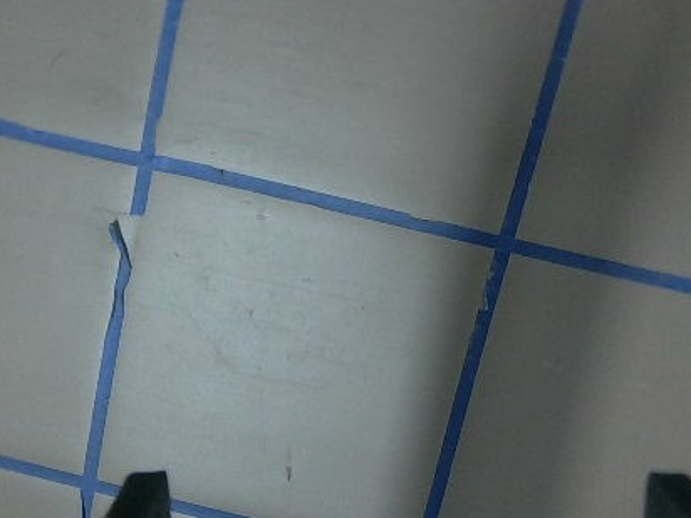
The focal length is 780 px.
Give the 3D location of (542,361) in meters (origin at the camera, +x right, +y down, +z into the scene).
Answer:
(0.131, 0.068, 0.521)

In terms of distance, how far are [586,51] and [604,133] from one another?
52 mm

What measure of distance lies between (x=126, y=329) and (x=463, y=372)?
0.757 feet

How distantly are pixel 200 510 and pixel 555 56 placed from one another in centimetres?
39.3

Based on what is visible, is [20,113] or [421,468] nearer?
[20,113]

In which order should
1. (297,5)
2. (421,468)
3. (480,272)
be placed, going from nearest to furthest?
(297,5), (480,272), (421,468)

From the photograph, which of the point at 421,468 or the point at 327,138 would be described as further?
the point at 421,468

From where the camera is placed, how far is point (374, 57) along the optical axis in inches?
18.91

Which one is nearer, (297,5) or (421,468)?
(297,5)

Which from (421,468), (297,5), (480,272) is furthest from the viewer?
(421,468)

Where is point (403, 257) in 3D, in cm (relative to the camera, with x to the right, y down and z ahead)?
(3.8, -0.1, 51.1)

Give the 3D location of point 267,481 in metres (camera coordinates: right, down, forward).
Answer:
(-0.055, 0.156, 0.556)

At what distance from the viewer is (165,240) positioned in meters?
0.518

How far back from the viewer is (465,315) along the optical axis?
1.698 feet

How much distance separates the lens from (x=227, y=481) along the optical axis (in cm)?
55.8

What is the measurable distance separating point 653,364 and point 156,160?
1.156ft

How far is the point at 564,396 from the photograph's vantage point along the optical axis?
0.526 meters

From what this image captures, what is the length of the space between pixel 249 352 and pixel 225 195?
10.9 cm

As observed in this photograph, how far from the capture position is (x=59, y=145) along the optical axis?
50.7 centimetres

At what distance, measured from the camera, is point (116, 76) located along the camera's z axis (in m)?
0.494

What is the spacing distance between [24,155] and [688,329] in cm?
45.0

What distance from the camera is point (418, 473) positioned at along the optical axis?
546 millimetres

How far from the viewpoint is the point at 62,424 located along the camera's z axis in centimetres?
55.5
